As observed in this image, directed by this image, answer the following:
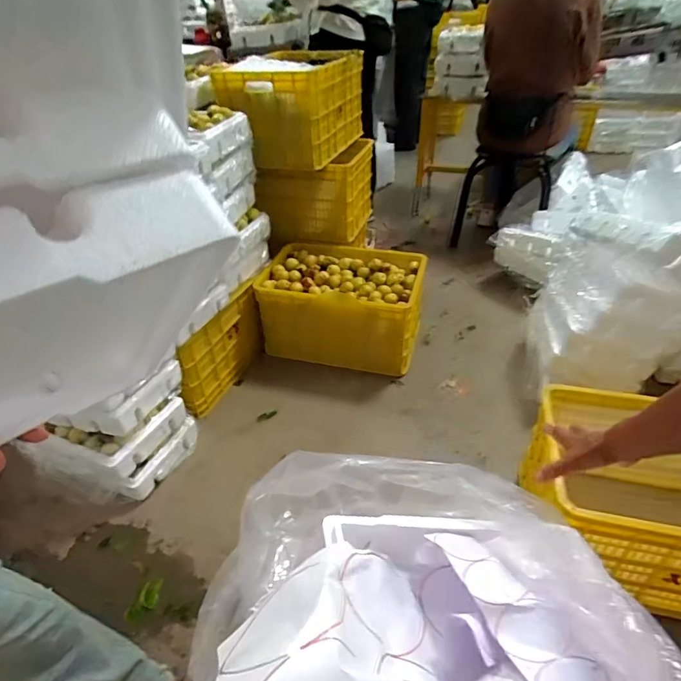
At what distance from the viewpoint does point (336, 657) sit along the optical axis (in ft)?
1.246

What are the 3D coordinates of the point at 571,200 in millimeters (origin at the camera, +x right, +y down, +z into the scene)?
(1139, -688, 2322)

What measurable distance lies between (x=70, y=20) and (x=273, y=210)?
1.556 meters

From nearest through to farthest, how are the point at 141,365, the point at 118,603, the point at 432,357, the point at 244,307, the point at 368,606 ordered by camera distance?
the point at 141,365 < the point at 368,606 < the point at 118,603 < the point at 244,307 < the point at 432,357

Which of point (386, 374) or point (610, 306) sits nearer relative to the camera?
point (610, 306)

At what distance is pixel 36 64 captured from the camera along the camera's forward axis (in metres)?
0.238

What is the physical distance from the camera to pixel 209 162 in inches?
47.38

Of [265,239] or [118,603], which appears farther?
[265,239]

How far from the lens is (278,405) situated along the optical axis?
1470 mm

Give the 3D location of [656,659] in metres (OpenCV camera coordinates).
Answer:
(0.321, 0.325, 0.467)

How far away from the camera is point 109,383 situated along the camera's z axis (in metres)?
0.394

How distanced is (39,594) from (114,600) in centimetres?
46.3

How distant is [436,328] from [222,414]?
925mm

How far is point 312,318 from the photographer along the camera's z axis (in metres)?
1.536

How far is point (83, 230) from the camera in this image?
0.188 metres

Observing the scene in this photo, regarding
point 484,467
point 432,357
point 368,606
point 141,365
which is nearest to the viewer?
point 141,365

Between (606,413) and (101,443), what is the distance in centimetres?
121.3

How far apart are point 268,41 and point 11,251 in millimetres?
2135

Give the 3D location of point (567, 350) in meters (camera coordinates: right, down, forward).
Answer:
(0.668, 0.031, 1.373)

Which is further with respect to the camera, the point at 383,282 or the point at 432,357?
the point at 432,357

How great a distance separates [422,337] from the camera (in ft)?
5.988

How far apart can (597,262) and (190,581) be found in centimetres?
146.5

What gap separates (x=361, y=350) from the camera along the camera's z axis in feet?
5.129
